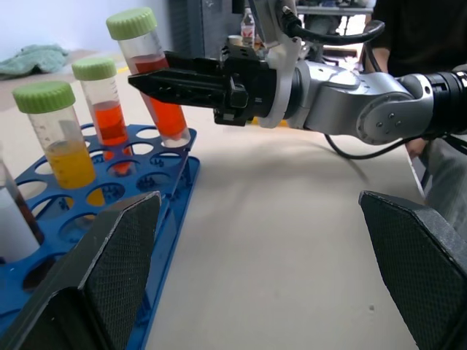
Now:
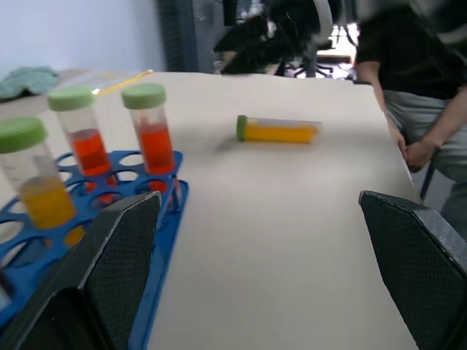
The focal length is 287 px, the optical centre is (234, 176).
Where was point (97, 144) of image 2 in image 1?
[117, 115]
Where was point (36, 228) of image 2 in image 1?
[61, 187]
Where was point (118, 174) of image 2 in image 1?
[134, 146]
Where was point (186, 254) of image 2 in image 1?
[198, 222]
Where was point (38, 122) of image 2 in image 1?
[68, 86]
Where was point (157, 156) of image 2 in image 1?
[173, 129]
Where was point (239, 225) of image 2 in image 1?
[248, 199]
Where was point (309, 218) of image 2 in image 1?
[314, 195]
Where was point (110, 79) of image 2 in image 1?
[119, 61]
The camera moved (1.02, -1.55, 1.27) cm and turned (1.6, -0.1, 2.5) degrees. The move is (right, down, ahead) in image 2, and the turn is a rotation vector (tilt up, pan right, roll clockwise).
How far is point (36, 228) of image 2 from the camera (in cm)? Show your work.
Same point in image 1: (61, 187)
Lens distortion: small
Without the rotation = (61, 187) rotated by (-1.6, 0.1, -2.5) degrees = (62, 203)
Disparity in x = 62 - 36 = 26 px
Pixels from centre = 62 - 234 = -172 px
Depth = (focal length · move right - pixels from centre · move ahead) / disparity = (287 · 1.02 - (-172) · 1.27) / 26 = (292.74 - (-218.44)) / 26 = 511.18 / 26 = 19.7 cm
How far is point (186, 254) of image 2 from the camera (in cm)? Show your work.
Same point in image 1: (198, 222)
Lens distortion: small
Without the rotation = (198, 222) rotated by (-1.6, 0.1, -2.5) degrees = (201, 232)
Disparity in y = 232 - 254 = -22 px
Pixels from centre = 232 - 176 = 56 px
Depth = (focal length · move down - pixels from centre · move ahead) / disparity = (287 · (-1.55) - 56 · 1.27) / (-22) = (-444.85 - 71.12) / (-22) = -515.97 / (-22) = 23.5 cm
